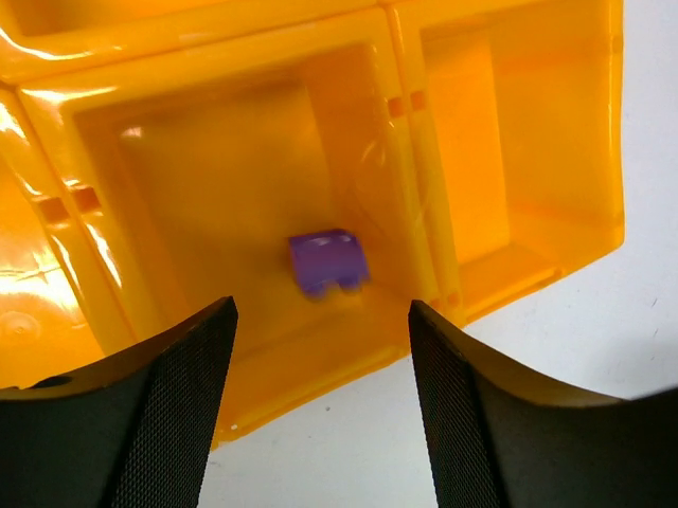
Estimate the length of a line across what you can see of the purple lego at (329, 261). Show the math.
Real span ~ 3.8 cm
Edge pixels: (293, 270), (363, 253)
Apparent span = sqrt((363 - 293)**2 + (270 - 253)**2) = 72 px
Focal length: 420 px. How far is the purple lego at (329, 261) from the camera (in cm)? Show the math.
Depth = focal length * real span / apparent span = 420 * 3.8 / 72 = 22.2 cm
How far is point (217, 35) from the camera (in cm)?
12.7
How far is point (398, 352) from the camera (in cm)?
22.7
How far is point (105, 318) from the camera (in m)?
0.14
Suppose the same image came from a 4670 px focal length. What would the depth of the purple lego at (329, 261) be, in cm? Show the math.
Depth = focal length * real span / apparent span = 4670 * 3.8 / 72 = 246.5 cm
